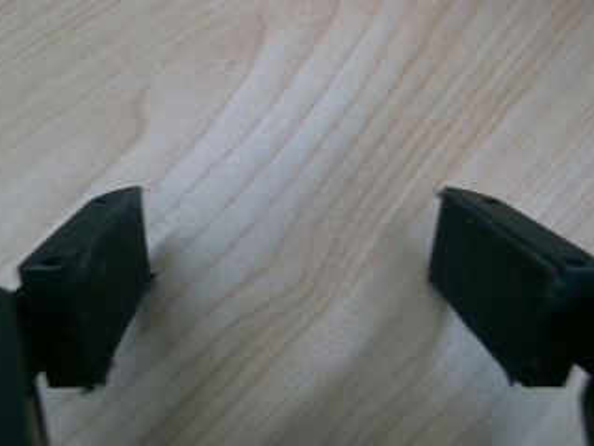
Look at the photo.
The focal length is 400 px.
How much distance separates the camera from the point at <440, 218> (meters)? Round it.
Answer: 0.09 meters
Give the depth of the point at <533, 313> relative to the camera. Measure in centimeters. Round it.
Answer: 7 centimeters
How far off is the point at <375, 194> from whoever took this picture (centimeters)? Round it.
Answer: 12 centimeters
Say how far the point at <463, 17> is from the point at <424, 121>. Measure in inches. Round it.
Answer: 2 inches
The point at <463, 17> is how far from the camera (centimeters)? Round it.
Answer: 14 centimeters
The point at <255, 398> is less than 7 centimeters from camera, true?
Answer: Nope
